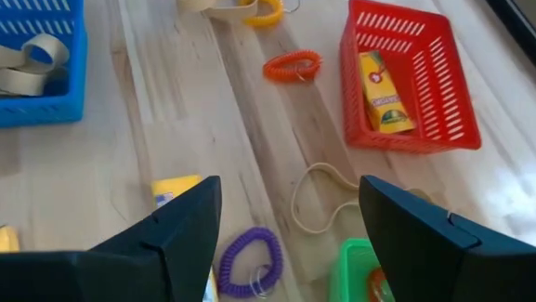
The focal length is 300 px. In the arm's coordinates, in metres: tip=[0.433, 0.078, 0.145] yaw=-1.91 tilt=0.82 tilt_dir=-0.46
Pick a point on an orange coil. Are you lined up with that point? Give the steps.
Orange coil: pixel (285, 69)
Going straight down, the gripper lands at: (258, 237)
Offset right in the picture ≈ 0.026 m
Offset up in the picture ≈ 0.168 m
Picture right, in the arm's axes = (cos(yaw), sin(yaw)) = (cos(-1.91), sin(-1.91)) = (-0.333, -0.943)
Picture up, in the arm's axes = (-sin(yaw), cos(yaw)) = (0.943, -0.333)
Move = offset right · picture right + offset up · picture up = 0.026 · (-0.333, -0.943) + 0.168 · (0.943, -0.333) = (0.150, -0.080) m
Target = tip + move = (0.433, 0.078) + (0.150, -0.080) = (0.583, -0.002) m
Distance to move = √(0.150² + (-0.080)²) = 0.170 m
Lined up (within 0.02 m)? 0.170 ≥ 0.02, so no
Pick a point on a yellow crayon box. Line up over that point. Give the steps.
Yellow crayon box: pixel (386, 111)
Going straight down, the gripper lands at: (258, 237)
Offset right in the picture ≈ 0.124 m
Offset up in the picture ≈ 0.119 m
Picture right, in the arm's axes = (cos(yaw), sin(yaw)) = (cos(-1.91), sin(-1.91)) = (-0.333, -0.943)
Picture up, in the arm's axes = (-sin(yaw), cos(yaw)) = (0.943, -0.333)
Move = offset right · picture right + offset up · picture up = 0.124 · (-0.333, -0.943) + 0.119 · (0.943, -0.333) = (0.071, -0.157) m
Target = tip + move = (0.433, 0.078) + (0.071, -0.157) = (0.504, -0.079) m
Distance to move = √(0.071² + (-0.157)²) = 0.172 m
Lined up already (within 0.02 m)? 0.172 ≥ 0.02, so no
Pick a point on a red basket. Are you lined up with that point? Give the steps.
Red basket: pixel (403, 32)
Going straight down, the gripper lands at: (258, 237)
Offset right in the picture ≈ 0.154 m
Offset up in the picture ≈ 0.216 m
Picture right, in the arm's axes = (cos(yaw), sin(yaw)) = (cos(-1.91), sin(-1.91)) = (-0.333, -0.943)
Picture up, in the arm's axes = (-sin(yaw), cos(yaw)) = (0.943, -0.333)
Move = offset right · picture right + offset up · picture up = 0.154 · (-0.333, -0.943) + 0.216 · (0.943, -0.333) = (0.152, -0.217) m
Target = tip + move = (0.433, 0.078) + (0.152, -0.217) = (0.585, -0.139) m
Distance to move = √(0.152² + (-0.217)²) = 0.265 m
Lined up (within 0.02 m)? 0.265 ≥ 0.02, so no
